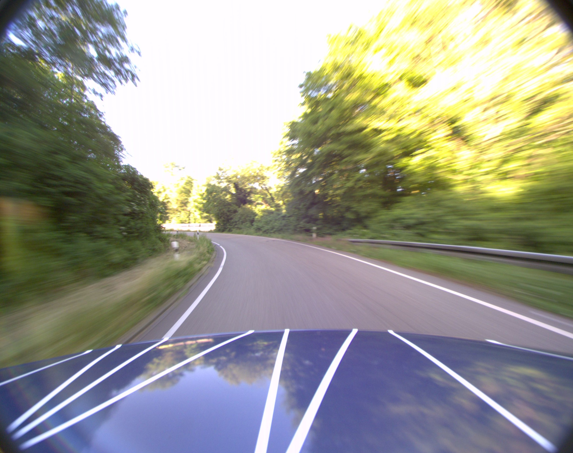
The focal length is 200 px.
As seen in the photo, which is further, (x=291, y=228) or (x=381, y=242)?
(x=291, y=228)

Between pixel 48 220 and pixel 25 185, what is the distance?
53.0 inches

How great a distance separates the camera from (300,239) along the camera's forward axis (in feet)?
52.1

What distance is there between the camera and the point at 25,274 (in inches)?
199

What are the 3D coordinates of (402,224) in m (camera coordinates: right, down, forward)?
(4.84, -0.19, 8.48)

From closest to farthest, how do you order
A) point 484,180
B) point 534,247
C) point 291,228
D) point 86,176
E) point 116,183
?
point 534,247 → point 86,176 → point 484,180 → point 116,183 → point 291,228

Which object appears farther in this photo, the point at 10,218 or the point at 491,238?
the point at 491,238

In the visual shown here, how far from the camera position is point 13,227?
17.4ft

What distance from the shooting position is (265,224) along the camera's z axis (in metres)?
25.1

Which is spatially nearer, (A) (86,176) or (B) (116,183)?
(A) (86,176)

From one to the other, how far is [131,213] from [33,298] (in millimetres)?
8167

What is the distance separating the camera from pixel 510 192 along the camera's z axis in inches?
348

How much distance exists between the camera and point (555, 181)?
649 centimetres

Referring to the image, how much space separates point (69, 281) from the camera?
627 centimetres

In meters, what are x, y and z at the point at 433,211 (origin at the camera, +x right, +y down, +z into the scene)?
(5.48, -0.65, 7.58)

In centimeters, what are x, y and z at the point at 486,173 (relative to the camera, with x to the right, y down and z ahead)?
(815, -225, 823)

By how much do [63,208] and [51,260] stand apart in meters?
1.84

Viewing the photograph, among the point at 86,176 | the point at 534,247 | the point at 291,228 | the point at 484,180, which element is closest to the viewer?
the point at 534,247

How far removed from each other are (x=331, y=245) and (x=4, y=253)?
11737 millimetres

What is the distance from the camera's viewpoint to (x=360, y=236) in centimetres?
1112

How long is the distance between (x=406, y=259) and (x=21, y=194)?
36.3ft

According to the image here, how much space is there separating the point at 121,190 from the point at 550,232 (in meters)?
18.7

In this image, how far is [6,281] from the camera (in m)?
4.94
